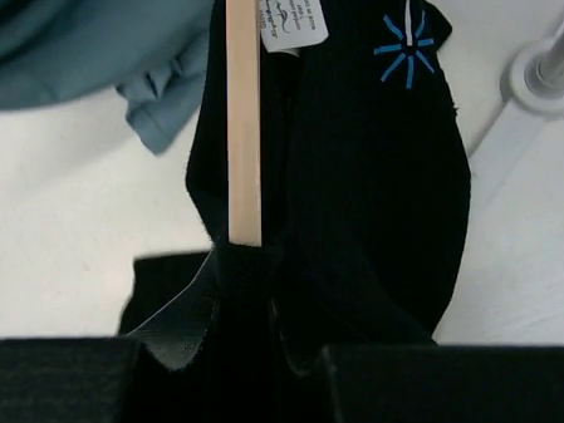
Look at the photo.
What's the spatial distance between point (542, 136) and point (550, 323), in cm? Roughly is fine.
14 cm.
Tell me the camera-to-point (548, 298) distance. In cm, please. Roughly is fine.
39 cm.
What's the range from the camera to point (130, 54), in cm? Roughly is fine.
39 cm.
